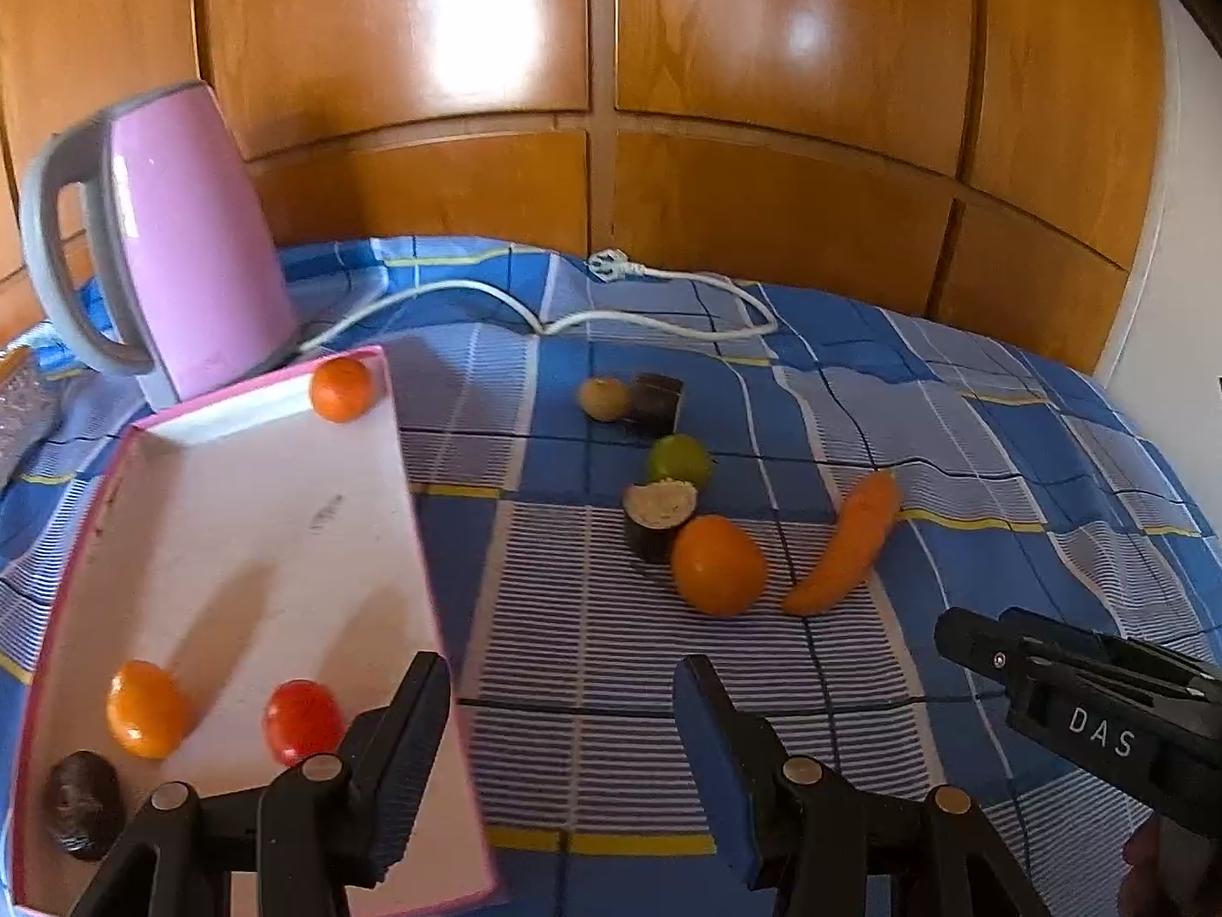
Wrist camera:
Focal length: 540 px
Input: In this image, is the orange fruit at <716, 559> narrower than 0.62in? Return a boolean.
Output: false
Input: Camera-wise, the green fruit at <677, 457> or the orange fruit at <716, 559>, which is closer?
Output: orange fruit
Input: How far off is the red tomato at <304, 724> from the orange fruit at <716, 559> in inches? Digits only.
Output: 6.0
